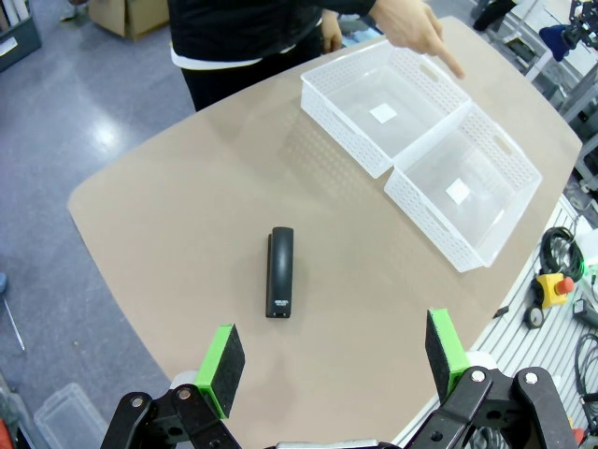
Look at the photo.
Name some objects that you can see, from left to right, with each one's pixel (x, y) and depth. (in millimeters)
clear plastic container: [67, 419]; 987 mm
white plastic basket: [377, 101]; 637 mm
white plastic basket: [467, 189]; 592 mm
black cable coil: [559, 252]; 740 mm

